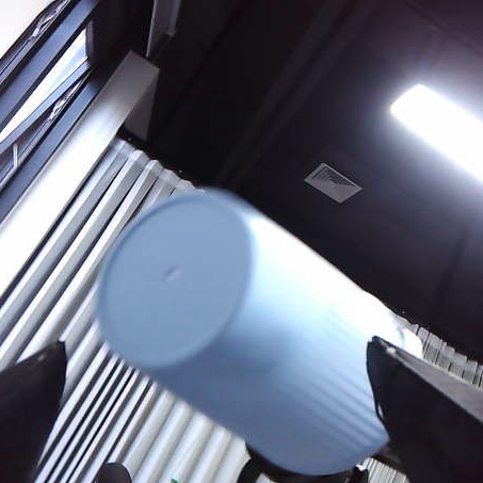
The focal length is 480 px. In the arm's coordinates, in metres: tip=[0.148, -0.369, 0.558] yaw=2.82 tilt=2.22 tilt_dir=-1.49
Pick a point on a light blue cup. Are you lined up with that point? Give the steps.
Light blue cup: at (241, 331)
Spot straight below the gripper: (217, 354)
Offset right in the picture ≈ 0.003 m
Offset up in the picture ≈ 0.008 m
Picture right, in the arm's axes = (cos(yaw), sin(yaw)) = (cos(2.82), sin(2.82)) = (-0.949, 0.316)
Picture up, in the arm's axes = (-sin(yaw), cos(yaw)) = (-0.316, -0.949)
Move = offset right × picture right + offset up × picture up = 0.003 × (-0.949, 0.316) + 0.008 × (-0.316, -0.949) = (-0.005, -0.007) m
New position = tip + move = (0.148, -0.369) + (-0.005, -0.007) = (0.143, -0.376) m
Distance to move = √((-0.005)² + (-0.007)²) = 0.009 m
Lined up (within 0.02 m)? 0.009 < 0.02, so yes
